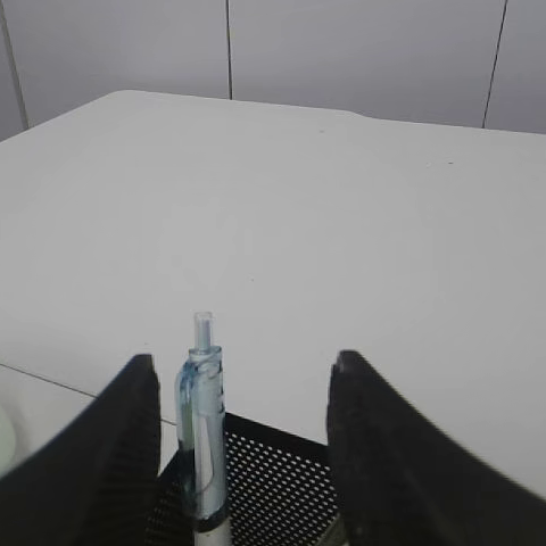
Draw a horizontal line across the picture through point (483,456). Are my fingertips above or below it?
Above.
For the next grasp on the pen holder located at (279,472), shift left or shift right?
Right.
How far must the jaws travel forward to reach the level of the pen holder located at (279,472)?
3.8 centimeters.
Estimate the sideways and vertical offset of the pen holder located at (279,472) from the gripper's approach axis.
Right: 1.3 centimeters and down: 6.9 centimeters.
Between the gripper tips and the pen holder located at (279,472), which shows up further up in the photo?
The gripper tips.
